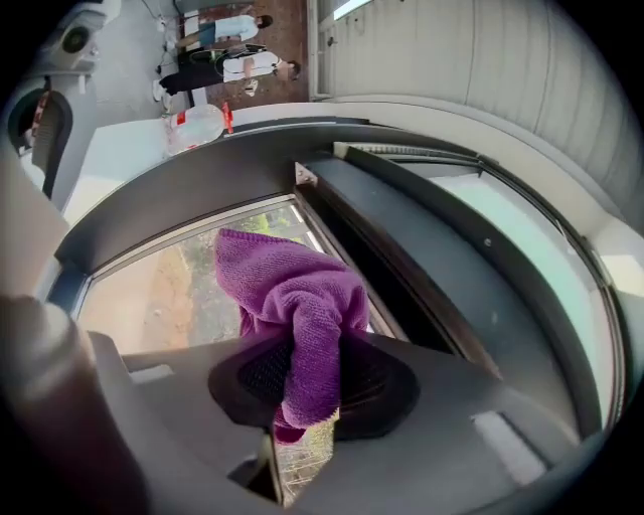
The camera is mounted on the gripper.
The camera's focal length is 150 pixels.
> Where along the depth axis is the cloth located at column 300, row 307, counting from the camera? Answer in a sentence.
From the lens, the cloth located at column 300, row 307 is about 8.4 cm away.
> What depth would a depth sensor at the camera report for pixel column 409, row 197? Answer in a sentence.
Judging by eye, pixel column 409, row 197 is 14.7 cm from the camera.
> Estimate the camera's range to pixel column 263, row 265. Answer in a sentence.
The camera's distance to pixel column 263, row 265 comes out to 9.7 cm.
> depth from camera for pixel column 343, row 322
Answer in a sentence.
Judging by eye, pixel column 343, row 322 is 9.3 cm from the camera.
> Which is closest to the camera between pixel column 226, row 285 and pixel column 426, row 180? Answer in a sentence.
Between pixel column 226, row 285 and pixel column 426, row 180, the one closer to the camera is pixel column 226, row 285.
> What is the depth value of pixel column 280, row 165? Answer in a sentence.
The distance between the lens and pixel column 280, row 165 is 23.1 cm.
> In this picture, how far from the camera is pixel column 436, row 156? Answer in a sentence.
Looking through the camera, pixel column 436, row 156 is about 30.3 cm away.
